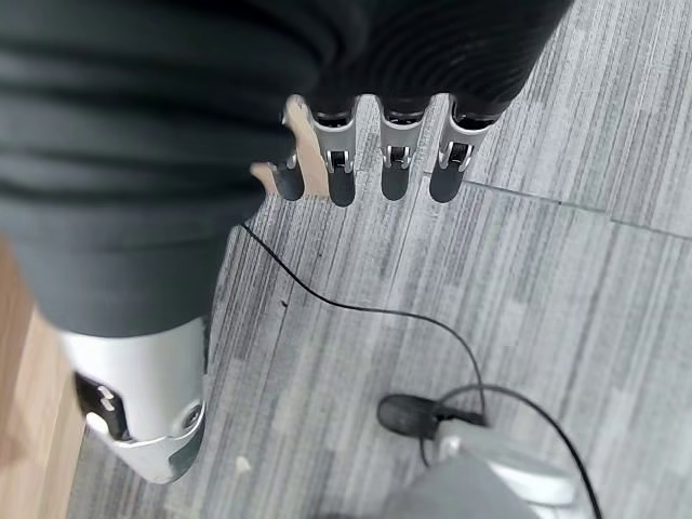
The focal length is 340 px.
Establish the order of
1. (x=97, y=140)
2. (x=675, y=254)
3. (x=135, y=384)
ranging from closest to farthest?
(x=97, y=140)
(x=135, y=384)
(x=675, y=254)

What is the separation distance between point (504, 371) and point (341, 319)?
288 mm

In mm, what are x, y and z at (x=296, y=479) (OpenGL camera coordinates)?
(-58, -371, -623)

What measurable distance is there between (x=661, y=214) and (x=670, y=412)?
31.7cm

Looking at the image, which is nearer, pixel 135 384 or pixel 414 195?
pixel 135 384

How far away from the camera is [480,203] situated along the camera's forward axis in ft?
1.905

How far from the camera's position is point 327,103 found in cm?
9.6

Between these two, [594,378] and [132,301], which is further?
[594,378]

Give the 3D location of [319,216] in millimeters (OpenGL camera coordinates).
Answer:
(-16, 110, -623)

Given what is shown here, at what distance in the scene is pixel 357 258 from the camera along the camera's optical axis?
2.008ft

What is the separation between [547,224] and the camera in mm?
564

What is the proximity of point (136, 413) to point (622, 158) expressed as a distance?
0.735 meters

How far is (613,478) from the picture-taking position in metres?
0.543

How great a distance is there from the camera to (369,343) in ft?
1.993

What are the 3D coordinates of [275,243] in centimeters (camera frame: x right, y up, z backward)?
(-10.0, 6.1, -63.6)

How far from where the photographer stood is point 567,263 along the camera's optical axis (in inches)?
22.05

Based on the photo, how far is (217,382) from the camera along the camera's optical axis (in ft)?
2.138

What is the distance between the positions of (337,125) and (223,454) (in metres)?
0.683

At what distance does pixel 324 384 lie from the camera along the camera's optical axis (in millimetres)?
619

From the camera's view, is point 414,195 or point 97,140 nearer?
point 97,140

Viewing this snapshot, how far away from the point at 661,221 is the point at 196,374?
734 millimetres

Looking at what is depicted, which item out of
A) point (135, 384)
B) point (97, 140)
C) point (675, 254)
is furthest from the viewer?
point (675, 254)

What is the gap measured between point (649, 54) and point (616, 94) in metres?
0.085
